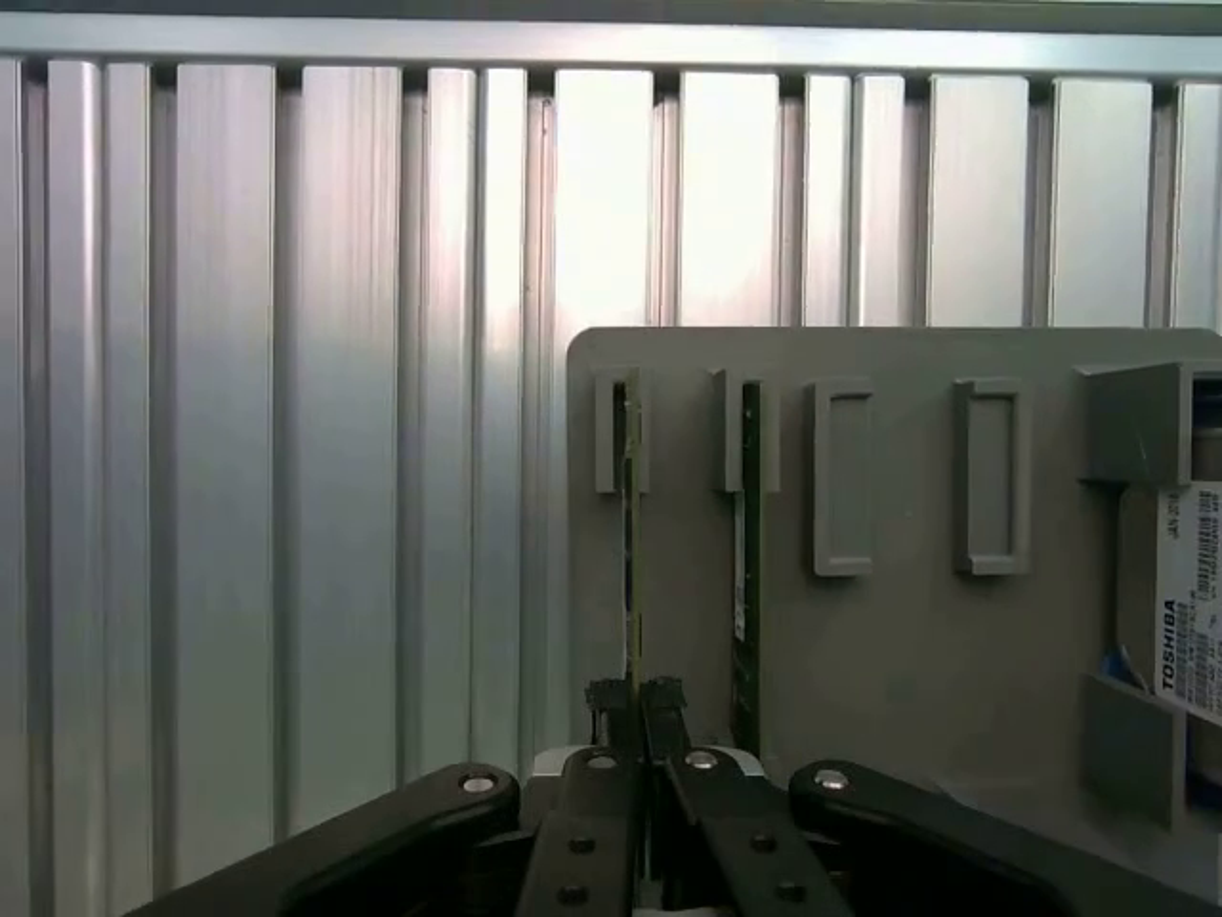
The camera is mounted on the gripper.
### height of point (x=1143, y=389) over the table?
33 millimeters

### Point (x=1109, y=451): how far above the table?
19 millimeters

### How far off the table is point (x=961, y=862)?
157 millimeters

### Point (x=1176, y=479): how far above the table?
44 millimeters

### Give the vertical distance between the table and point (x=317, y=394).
0 millimeters

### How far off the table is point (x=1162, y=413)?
40 millimeters

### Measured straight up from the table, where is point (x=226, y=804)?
0 millimeters

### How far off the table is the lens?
240 millimeters

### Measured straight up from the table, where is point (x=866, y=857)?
148 millimeters

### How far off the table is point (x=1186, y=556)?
42 millimeters

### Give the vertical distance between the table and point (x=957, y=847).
156 millimeters

